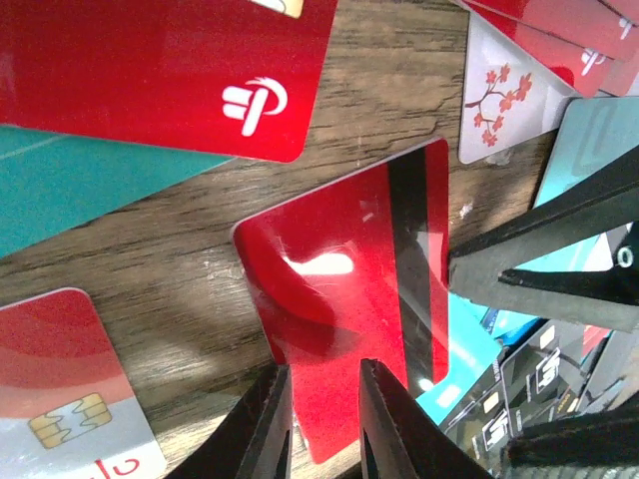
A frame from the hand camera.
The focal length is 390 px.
### If the black VIP card seen at (540, 371) were stacked directly on top of the red card seen at (203, 75), which way would the black VIP card seen at (540, 371) have to shift sideways in the image: left or right?
left

### Of the two upright gridlines in a rule-of-thirds overlay, which one, right or left, is more distant from the red card seen at (203, 75)?
right

### If the black VIP card seen at (540, 371) slid a bit rightward in the camera's view, would the room between it and the gripper become smaller or larger?
larger

### If a lamp at the camera lit two equally pale objects, which would get more light, the red card seen at (203, 75) or the black VIP card seen at (540, 371)?
the red card

### Under the convention that brightness falls off with distance from the lens in a depth image, which object shows up more brightly, the red card seen at (203, 75) or the black VIP card seen at (540, 371)?
the red card

